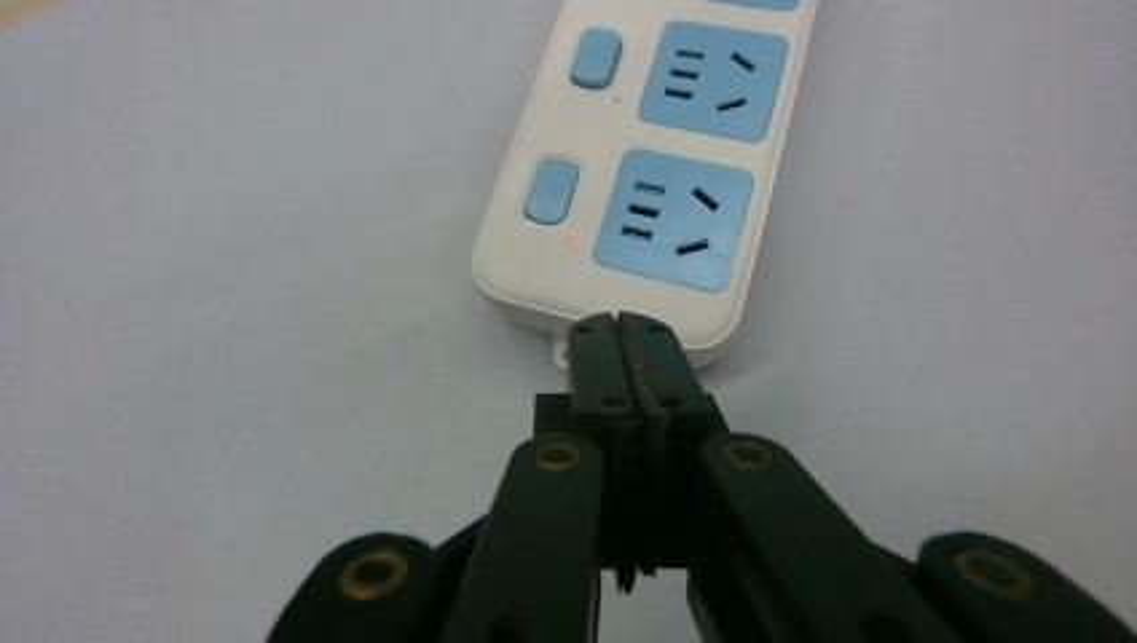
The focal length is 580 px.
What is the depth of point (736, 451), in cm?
7.4
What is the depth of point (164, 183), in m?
0.212
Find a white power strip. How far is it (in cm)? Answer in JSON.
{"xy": [620, 229], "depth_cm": 14.9}
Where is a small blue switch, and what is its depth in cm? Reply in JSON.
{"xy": [553, 180], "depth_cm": 15.6}
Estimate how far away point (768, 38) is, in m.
0.157
